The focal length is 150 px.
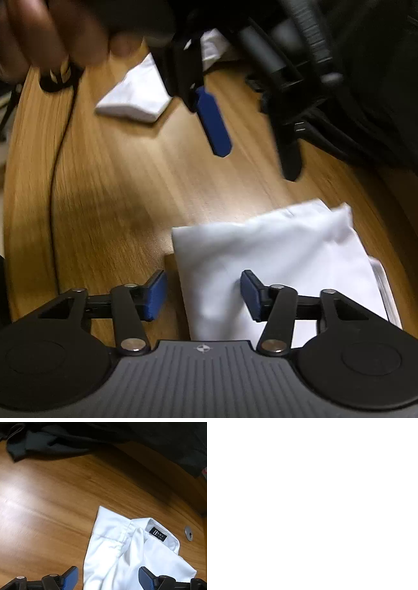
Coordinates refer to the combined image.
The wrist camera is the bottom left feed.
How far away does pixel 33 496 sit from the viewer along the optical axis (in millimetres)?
242

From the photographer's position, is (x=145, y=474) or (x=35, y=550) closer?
(x=35, y=550)

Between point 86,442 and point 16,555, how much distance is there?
0.281 metres

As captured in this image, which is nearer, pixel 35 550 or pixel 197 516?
pixel 35 550

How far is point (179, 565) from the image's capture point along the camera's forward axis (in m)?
0.295

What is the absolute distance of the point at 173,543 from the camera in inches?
14.15

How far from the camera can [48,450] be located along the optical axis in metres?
0.273

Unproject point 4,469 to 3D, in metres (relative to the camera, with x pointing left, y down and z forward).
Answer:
(0.181, -0.075, 0.227)

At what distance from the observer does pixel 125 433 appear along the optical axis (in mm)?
317

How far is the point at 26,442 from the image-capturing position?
9.86 inches

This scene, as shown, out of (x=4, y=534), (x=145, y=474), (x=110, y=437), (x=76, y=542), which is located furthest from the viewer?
(x=145, y=474)

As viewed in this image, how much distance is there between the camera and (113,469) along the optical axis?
384 millimetres

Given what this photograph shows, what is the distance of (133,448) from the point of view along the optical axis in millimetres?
424

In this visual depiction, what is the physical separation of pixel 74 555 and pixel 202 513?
0.650 m

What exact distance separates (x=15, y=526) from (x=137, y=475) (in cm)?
35.2

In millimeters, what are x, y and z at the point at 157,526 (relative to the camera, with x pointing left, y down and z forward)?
(-128, 45, 340)

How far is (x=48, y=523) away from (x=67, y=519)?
1.36 inches
